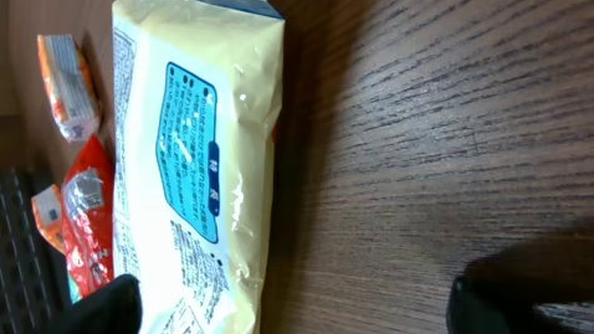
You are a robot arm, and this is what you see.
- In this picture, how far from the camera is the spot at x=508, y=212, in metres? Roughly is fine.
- 0.09 metres.
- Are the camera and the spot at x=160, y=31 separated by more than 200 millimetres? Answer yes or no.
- No.
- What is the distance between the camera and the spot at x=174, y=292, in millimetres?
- 190 millimetres.
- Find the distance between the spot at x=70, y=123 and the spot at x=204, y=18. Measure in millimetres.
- 226 millimetres.
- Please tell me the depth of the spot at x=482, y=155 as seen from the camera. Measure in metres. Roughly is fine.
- 0.09 metres.
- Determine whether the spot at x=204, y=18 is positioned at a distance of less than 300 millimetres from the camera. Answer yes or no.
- Yes.
